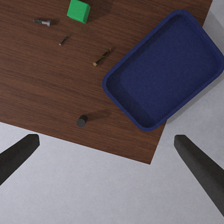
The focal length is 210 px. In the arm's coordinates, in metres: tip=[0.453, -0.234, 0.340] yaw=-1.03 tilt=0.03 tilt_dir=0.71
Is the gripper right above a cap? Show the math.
Cap: at (82, 121)
Going straight down, the gripper lands at: (116, 86)
Offset right in the picture ≈ -0.067 m
Offset up in the picture ≈ -0.065 m
Picture right, in the arm's axes = (cos(yaw), sin(yaw)) = (cos(-1.03), sin(-1.03)) = (0.515, -0.857)
Picture up, in the arm's axes = (-sin(yaw), cos(yaw)) = (0.857, 0.515)
Move = offset right × picture right + offset up × picture up = -0.067 × (0.515, -0.857) + (-0.065) × (0.857, 0.515) = (-0.090, 0.024) m
New position = tip + move = (0.453, -0.234) + (-0.090, 0.024) = (0.363, -0.210) m
Distance to move = √((-0.090)² + 0.024²) = 0.093 m
Lined up (within 0.02 m)? 0.093 ≥ 0.02, so no
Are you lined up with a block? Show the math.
Block: at (79, 10)
Going straight down, the gripper lands at: (116, 86)
Offset right in the picture ≈ -0.066 m
Offset up in the picture ≈ 0.135 m
Picture right, in the arm's axes = (cos(yaw), sin(yaw)) = (cos(-1.03), sin(-1.03)) = (0.515, -0.857)
Picture up, in the arm's axes = (-sin(yaw), cos(yaw)) = (0.857, 0.515)
Move = offset right × picture right + offset up × picture up = -0.066 × (0.515, -0.857) + 0.135 × (0.857, 0.515) = (0.082, 0.126) m
New position = tip + move = (0.453, -0.234) + (0.082, 0.126) = (0.535, -0.108) m
Distance to move = √(0.082² + 0.126²) = 0.150 m
Lined up (within 0.02 m)? 0.150 ≥ 0.02, so no
